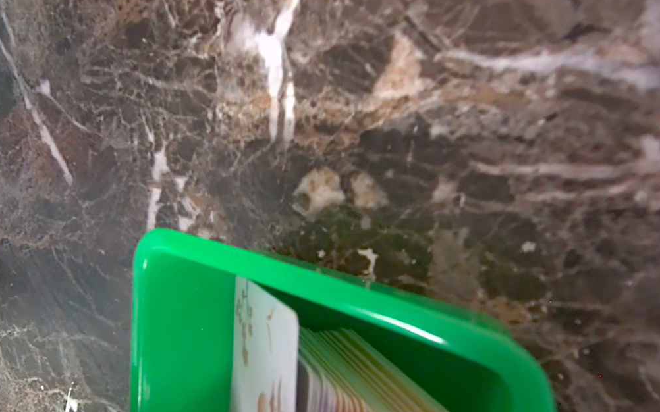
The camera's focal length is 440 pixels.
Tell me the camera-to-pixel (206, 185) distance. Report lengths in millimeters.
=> 151
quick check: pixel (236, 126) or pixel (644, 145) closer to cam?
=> pixel (644, 145)
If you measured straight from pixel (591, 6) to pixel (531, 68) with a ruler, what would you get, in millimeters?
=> 14
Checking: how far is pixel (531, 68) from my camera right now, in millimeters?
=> 105
